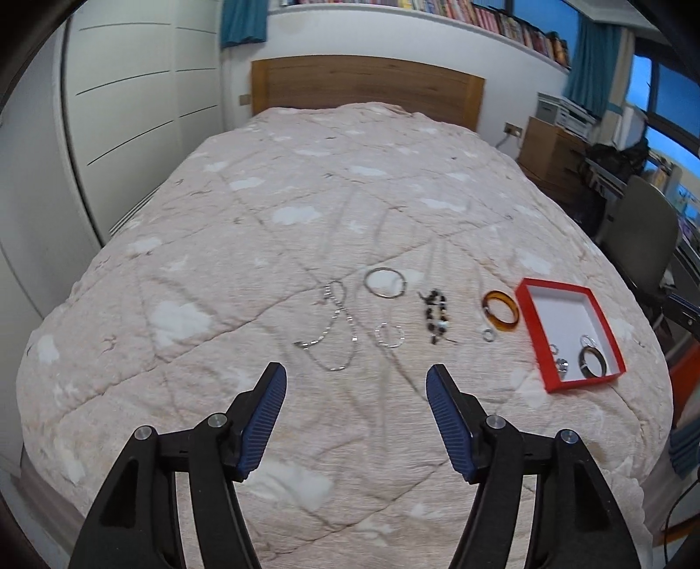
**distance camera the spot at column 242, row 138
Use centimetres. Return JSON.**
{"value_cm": 95.9}

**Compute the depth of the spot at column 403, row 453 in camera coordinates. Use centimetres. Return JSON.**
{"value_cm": 25.7}

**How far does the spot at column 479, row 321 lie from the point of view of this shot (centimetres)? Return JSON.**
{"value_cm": 38.0}

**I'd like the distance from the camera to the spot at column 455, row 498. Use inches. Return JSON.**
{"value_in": 8.5}

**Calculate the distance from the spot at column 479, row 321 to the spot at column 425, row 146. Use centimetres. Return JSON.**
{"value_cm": 95.9}

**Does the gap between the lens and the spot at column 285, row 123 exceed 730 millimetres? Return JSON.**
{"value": true}

